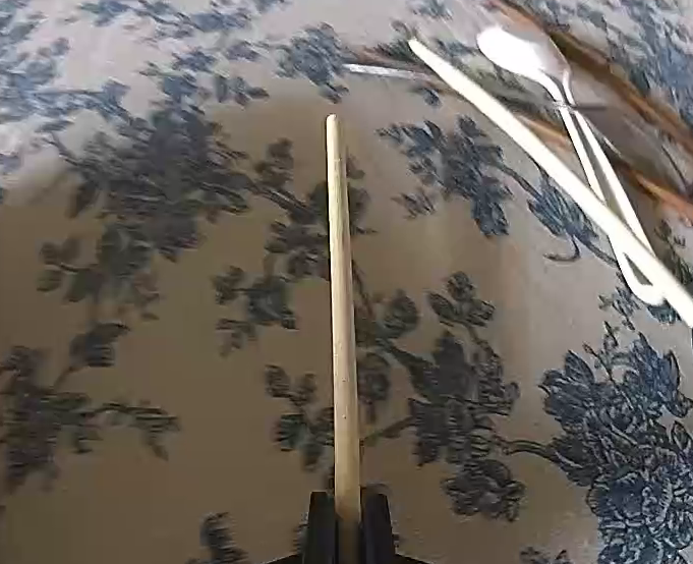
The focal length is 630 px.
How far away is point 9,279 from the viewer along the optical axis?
187 millimetres

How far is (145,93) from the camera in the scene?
0.801ft

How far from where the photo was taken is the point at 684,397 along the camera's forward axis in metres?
0.155

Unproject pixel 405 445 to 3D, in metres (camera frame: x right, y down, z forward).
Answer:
(0.015, 0.040, 0.150)

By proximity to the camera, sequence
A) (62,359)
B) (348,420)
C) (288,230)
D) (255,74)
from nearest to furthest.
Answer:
(348,420), (62,359), (288,230), (255,74)

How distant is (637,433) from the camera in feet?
0.489

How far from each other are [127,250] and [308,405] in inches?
3.18

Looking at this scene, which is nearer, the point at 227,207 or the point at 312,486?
the point at 312,486

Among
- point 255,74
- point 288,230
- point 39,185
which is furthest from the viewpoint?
point 255,74

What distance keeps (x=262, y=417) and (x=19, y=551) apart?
7.4 centimetres

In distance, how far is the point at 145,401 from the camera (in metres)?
0.159

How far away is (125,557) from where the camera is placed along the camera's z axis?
13.3cm

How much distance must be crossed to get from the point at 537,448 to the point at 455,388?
0.027 meters

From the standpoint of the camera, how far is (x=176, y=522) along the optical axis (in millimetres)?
138

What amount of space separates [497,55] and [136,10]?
0.184 metres

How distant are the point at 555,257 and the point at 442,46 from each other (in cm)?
12.2

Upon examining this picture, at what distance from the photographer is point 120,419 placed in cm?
15.6

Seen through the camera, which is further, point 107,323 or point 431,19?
point 431,19

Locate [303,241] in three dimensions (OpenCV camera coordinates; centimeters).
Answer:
(-1.3, -1.2, 19.1)

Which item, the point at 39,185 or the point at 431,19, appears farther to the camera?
the point at 431,19

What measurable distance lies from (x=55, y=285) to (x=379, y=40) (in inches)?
6.63

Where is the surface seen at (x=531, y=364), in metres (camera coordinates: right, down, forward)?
(0.050, 0.022, 0.162)

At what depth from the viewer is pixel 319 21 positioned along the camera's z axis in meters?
0.272
